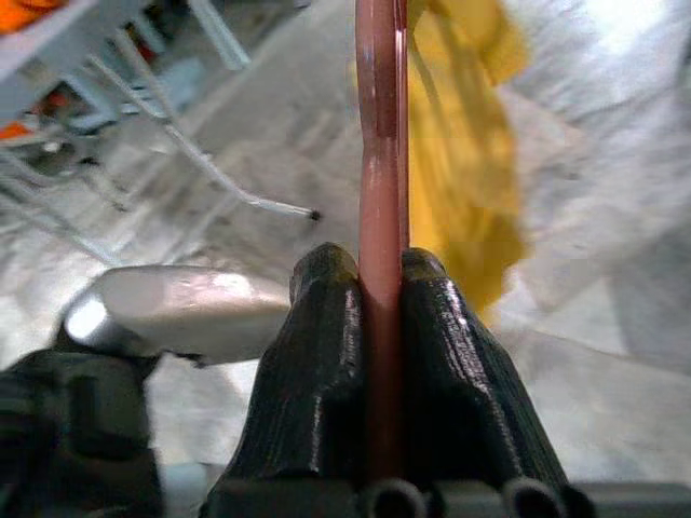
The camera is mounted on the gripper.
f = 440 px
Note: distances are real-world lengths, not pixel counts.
* **distance between point <233, 319> and point <371, 188>:** 32.5 cm.
* **distance between point <642, 91> and point <650, 119>:** 9.8 cm.
* **distance between point <50, 63> and point <505, 364>:** 72.7 cm.
* **point <50, 63> camera range:** 58.9 cm.
* **camera range to point <233, 319>:** 38.3 cm.
* **deeper of point <371, 188> and point <652, 106>:** Point <652, 106>.
* **depth of point <642, 91>:** 106.7 cm.
* **depth of point <650, 119>:** 101.7 cm.
